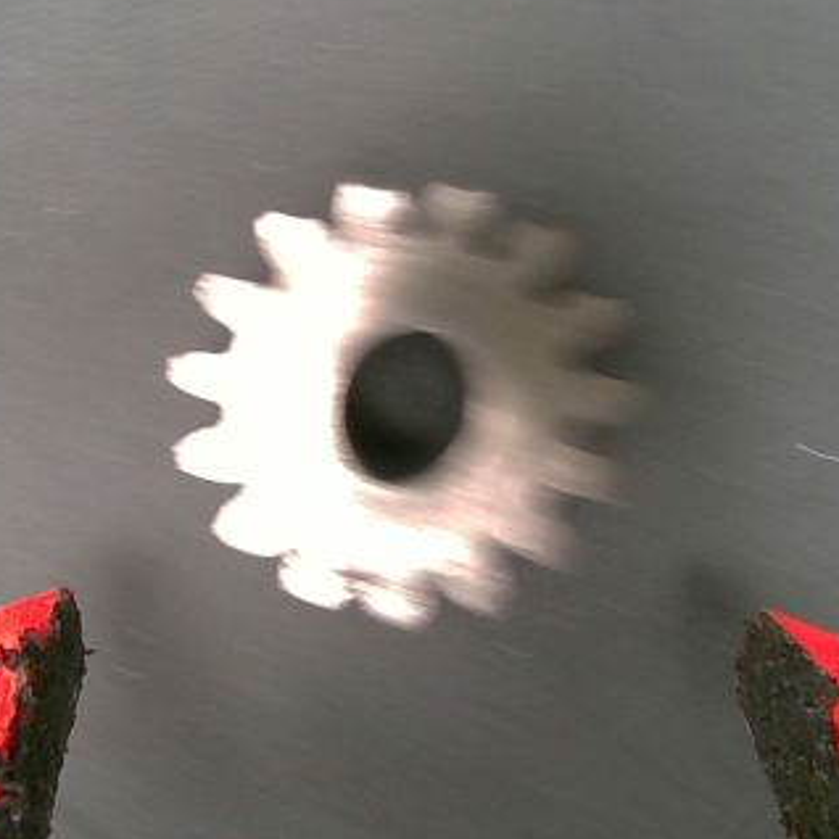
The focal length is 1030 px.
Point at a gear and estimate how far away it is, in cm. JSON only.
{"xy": [434, 267], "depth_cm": 10.1}
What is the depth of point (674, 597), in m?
0.119
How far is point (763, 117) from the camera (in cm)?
11.4
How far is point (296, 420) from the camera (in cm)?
10.1
